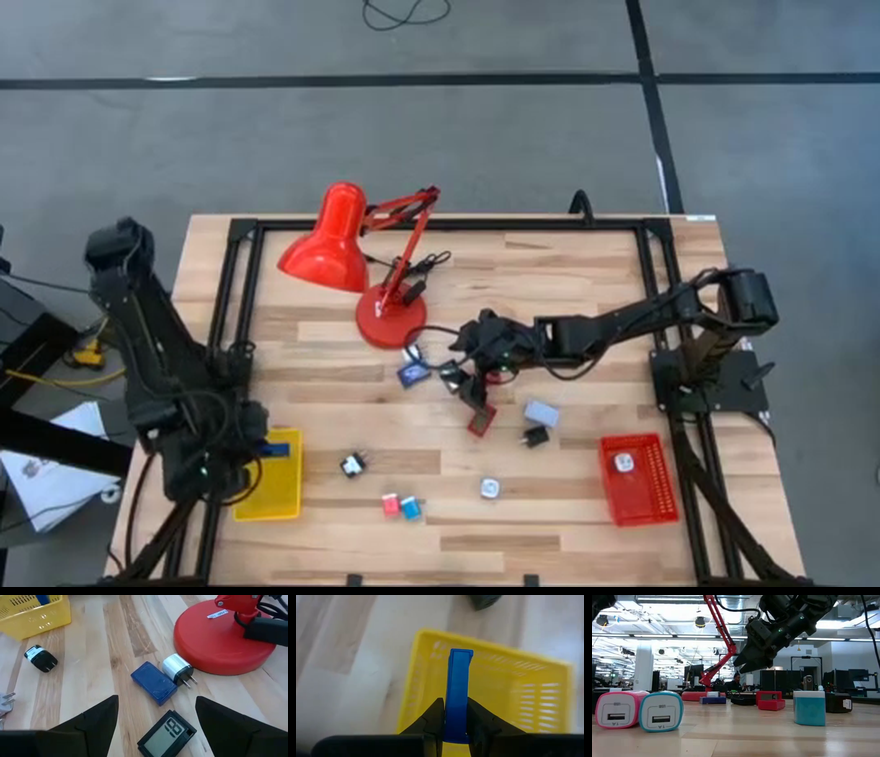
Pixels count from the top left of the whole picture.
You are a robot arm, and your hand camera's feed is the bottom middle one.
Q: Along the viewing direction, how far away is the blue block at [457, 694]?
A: approximately 91 mm
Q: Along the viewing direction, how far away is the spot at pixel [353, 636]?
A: approximately 161 mm
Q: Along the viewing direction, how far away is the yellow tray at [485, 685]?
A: approximately 181 mm
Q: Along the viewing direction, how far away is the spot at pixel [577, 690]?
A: approximately 207 mm
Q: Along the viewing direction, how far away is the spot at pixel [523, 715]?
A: approximately 176 mm
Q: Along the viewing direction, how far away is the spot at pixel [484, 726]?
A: approximately 64 mm
